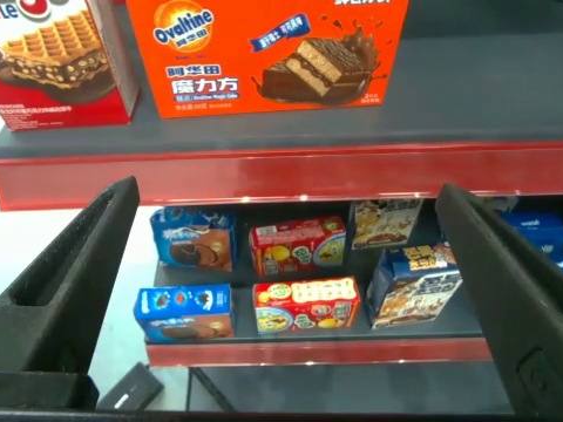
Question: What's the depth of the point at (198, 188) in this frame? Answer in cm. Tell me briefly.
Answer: The camera sees the point at (198, 188) at a depth of 26.9 centimeters.

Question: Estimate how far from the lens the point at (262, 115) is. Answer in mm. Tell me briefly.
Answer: From where the picture was taken, the point at (262, 115) is about 271 millimeters away.

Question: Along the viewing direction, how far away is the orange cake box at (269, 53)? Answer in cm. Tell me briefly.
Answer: The orange cake box at (269, 53) appears at a camera distance of 23.9 centimeters.

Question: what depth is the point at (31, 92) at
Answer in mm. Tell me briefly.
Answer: Relative to the camera, the point at (31, 92) sits at a depth of 242 millimeters.

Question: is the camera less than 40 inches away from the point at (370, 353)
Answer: Yes

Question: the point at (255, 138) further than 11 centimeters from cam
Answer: Yes

